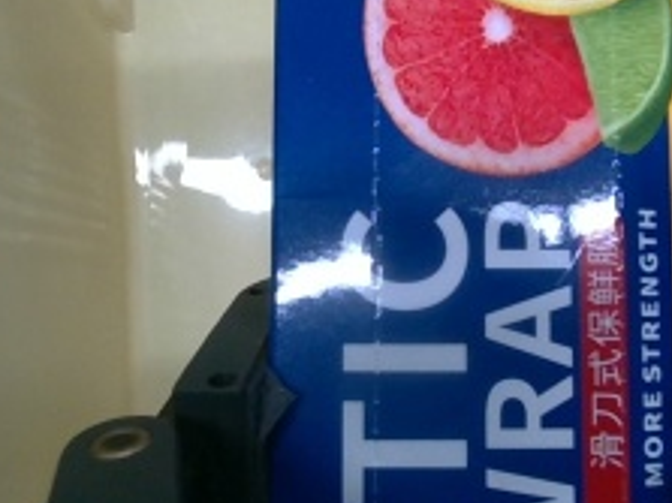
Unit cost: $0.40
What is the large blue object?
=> a box of plastic wrap
Compute the depth of the point at (363, 224) in camera coordinates.
=> Somewhere near 3.2 inches.
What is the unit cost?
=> $0.40
Work out whether the point at (366, 323) or the point at (164, 197) is the more distant one.
=> Probably the point at (164, 197).
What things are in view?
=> A plastic wrap box printed with citrus fruit, part of a dark gripper, and a shiny cream-coloured surface are in view.
please estimate depth for the plastic wrap box at (477, 371)
=> It's 3.0 inches away.
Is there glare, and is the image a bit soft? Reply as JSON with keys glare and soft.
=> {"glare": true, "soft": true}
